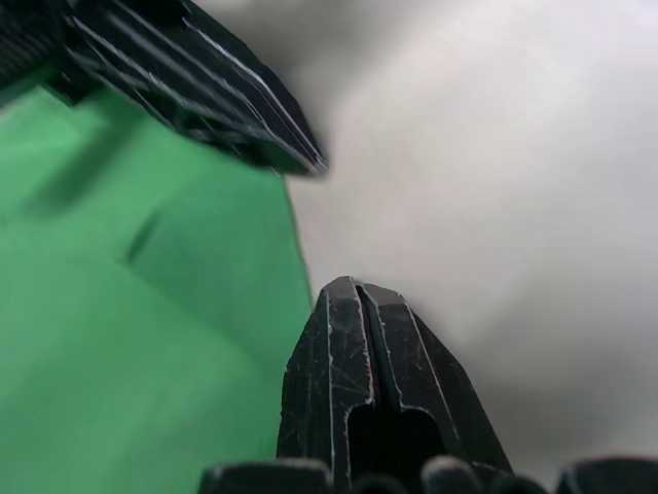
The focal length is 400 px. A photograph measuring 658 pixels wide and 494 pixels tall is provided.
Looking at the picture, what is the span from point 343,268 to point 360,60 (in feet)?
0.232

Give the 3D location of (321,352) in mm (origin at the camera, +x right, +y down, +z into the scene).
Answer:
(-1, 18, 68)

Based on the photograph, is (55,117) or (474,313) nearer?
(474,313)

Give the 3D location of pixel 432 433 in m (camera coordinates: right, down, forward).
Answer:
(0.015, 0.027, 0.057)

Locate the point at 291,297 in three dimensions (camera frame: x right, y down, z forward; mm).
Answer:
(-10, 14, 107)

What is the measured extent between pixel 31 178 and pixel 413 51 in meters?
0.130

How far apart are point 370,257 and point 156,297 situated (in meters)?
0.060

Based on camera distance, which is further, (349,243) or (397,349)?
(349,243)

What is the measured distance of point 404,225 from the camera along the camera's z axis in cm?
10.7

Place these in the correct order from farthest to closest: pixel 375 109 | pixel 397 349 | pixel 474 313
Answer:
1. pixel 375 109
2. pixel 474 313
3. pixel 397 349

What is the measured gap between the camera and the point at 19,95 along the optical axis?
0.350 feet

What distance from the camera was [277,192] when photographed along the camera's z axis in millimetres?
116

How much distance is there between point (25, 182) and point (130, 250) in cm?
4.5

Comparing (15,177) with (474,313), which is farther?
(15,177)

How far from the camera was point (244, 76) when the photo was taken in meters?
0.106

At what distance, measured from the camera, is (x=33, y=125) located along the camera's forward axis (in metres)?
0.134

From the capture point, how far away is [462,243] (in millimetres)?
102

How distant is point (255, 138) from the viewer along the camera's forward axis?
0.350ft

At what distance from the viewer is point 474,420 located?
0.198ft

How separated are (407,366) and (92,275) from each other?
0.320 feet

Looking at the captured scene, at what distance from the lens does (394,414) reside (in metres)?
0.061

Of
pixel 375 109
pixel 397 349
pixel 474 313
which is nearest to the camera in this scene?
pixel 397 349

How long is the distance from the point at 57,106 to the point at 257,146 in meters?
0.080
